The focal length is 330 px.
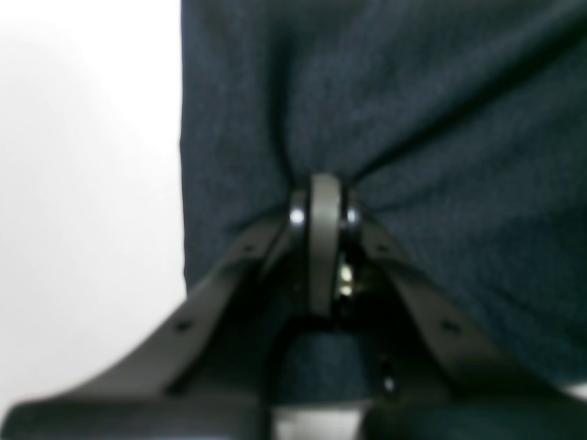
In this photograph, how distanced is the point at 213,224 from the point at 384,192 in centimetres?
6.2

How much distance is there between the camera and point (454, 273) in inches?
4.64

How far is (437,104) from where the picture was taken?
0.11 m

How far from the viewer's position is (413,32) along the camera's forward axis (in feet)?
0.37

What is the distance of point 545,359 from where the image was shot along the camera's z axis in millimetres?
114

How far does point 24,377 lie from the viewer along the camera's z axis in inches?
5.47

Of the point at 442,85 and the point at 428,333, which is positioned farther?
the point at 442,85

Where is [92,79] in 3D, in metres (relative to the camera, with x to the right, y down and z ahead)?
(-0.075, -0.053, 0.131)

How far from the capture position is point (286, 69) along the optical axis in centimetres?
11.5

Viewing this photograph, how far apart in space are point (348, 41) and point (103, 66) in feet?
0.30

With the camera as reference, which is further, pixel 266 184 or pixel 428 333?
pixel 266 184

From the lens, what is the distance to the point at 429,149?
0.12 meters

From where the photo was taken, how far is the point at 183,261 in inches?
5.07

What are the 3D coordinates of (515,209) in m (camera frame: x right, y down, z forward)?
(0.080, -0.004, 0.113)

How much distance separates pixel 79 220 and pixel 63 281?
0.03 meters

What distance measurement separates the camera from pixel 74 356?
13.6cm

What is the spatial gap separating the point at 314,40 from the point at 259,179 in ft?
0.17

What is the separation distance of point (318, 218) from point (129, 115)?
0.284 ft

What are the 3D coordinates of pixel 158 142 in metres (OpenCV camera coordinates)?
(-0.050, -0.029, 0.129)

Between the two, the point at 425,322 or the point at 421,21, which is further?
the point at 421,21

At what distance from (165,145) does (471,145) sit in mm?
112
